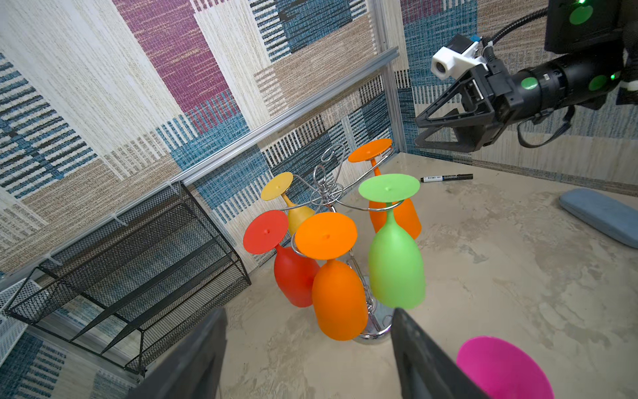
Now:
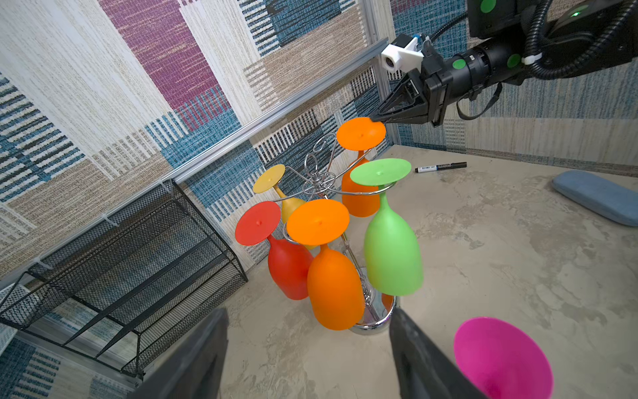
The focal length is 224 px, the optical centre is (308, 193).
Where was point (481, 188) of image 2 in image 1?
[487, 201]
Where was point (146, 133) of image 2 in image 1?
[157, 135]
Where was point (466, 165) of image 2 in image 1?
[472, 176]
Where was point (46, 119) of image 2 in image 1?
[61, 119]
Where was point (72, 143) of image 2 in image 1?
[85, 143]
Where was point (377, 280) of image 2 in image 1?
[380, 291]
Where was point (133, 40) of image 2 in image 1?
[148, 44]
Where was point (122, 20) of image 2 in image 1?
[138, 25]
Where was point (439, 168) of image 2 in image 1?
[444, 178]
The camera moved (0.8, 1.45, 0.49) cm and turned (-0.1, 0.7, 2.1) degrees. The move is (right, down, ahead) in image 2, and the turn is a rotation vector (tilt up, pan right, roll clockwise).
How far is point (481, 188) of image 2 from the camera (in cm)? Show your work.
Same point in image 1: (487, 201)
Lens distortion: small
Corrected for the turn = (487, 201) rotated by (0.1, -0.7, -2.1) degrees = (483, 194)
Parallax in y = 194 - 188 = 6 px, too small to triangulate
Depth by eye: about 61.6 cm
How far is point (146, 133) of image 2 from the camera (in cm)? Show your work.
Same point in image 1: (157, 135)
Lens distortion: small
Corrected for the turn = (157, 135) rotated by (0.1, -0.7, -2.1) degrees = (151, 140)
Parallax in y = 140 - 133 = 7 px, too small to triangulate
Depth by eye: about 51.2 cm
